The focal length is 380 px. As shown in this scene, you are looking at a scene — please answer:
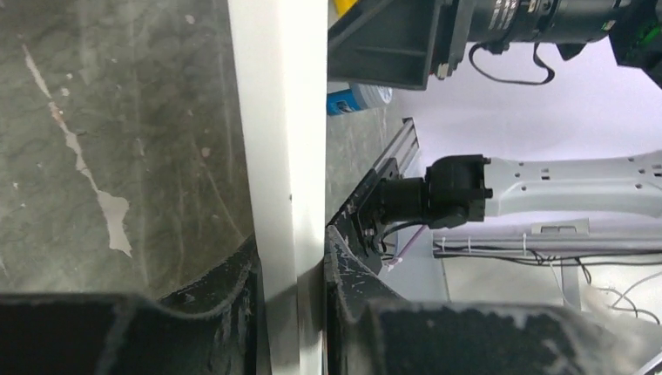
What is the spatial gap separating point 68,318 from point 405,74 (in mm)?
249

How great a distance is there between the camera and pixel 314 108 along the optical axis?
0.088m

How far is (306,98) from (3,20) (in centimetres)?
17.0

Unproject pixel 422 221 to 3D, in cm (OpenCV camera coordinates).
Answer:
(12.4, 4.7, 51.6)

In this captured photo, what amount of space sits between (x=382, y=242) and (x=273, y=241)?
0.459 m

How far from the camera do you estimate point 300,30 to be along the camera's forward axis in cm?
7.5

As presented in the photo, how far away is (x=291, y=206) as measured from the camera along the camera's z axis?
8.9cm

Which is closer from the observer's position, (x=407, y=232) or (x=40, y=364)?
(x=40, y=364)

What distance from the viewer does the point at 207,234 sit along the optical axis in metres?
0.258

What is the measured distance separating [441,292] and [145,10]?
86.7 cm

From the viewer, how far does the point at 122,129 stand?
0.681 ft

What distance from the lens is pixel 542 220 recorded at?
82.2 centimetres

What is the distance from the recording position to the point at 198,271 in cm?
24.8

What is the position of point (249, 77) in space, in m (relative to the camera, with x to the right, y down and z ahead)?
(-0.016, -0.022, 0.074)

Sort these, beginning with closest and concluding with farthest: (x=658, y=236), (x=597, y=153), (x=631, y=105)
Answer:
(x=631, y=105)
(x=597, y=153)
(x=658, y=236)

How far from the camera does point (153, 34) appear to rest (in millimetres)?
232

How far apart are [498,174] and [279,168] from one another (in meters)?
0.435

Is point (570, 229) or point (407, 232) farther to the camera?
point (570, 229)

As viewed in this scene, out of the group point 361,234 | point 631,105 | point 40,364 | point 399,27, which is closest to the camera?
point 40,364

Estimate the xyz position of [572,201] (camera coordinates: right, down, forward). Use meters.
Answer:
(0.274, 0.015, 0.434)

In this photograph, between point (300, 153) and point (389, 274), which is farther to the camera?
point (389, 274)

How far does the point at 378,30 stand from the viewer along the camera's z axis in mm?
241

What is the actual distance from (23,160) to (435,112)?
707 mm
